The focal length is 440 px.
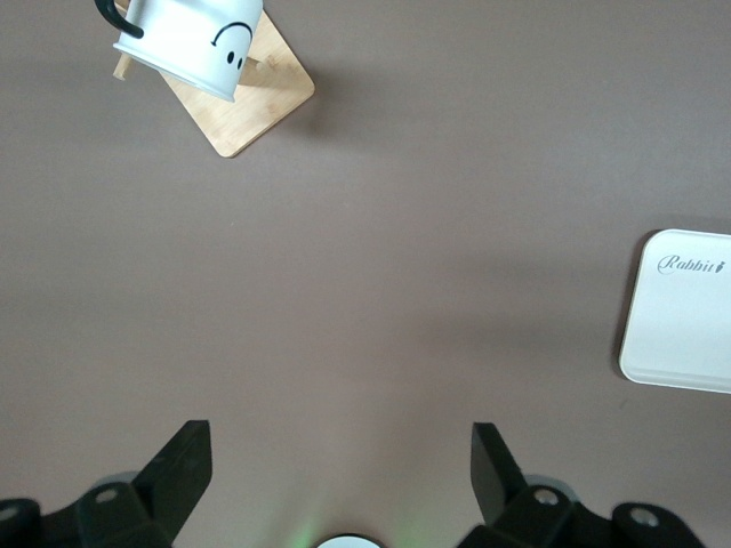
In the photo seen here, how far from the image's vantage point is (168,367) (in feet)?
2.202

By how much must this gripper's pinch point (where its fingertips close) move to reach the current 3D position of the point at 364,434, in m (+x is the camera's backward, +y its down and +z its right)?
(-0.510, 0.175, 0.004)

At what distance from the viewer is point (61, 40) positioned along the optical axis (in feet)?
1.949

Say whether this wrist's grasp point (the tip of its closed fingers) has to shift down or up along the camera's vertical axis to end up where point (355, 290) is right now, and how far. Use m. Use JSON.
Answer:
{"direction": "up", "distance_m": 0.045}

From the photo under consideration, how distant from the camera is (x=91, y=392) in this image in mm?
686

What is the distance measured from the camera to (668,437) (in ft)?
2.129

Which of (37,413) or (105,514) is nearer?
(105,514)

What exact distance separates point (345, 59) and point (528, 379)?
0.513 m

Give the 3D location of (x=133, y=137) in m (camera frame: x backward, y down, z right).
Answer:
(-0.612, -0.197, -0.329)

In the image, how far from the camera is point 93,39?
0.591 m

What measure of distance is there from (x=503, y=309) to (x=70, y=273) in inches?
25.09

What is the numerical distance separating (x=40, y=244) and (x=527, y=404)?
2.481 ft

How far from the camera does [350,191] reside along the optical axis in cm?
61.0

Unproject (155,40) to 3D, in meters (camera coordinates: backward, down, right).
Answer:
(-0.312, -0.170, -0.152)

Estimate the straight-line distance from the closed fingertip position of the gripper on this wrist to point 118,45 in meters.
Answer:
0.328

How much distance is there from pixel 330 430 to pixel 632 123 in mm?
603

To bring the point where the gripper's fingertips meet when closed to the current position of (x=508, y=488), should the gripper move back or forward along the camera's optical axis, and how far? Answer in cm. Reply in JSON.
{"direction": "back", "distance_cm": 5.0}

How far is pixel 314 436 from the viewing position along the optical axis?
2.230 ft

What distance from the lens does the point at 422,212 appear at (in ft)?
2.001

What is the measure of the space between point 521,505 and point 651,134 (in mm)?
628

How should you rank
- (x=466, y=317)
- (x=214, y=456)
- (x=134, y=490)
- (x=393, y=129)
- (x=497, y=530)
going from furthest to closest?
(x=214, y=456) > (x=466, y=317) > (x=393, y=129) > (x=134, y=490) > (x=497, y=530)

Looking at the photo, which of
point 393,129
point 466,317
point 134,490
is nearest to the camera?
point 134,490

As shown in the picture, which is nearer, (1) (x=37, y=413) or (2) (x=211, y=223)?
(2) (x=211, y=223)

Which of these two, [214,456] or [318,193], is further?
[214,456]

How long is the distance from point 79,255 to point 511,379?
66.1cm

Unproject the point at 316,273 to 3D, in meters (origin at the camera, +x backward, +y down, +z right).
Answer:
(-0.633, -0.008, -0.074)

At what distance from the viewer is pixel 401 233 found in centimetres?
61.6
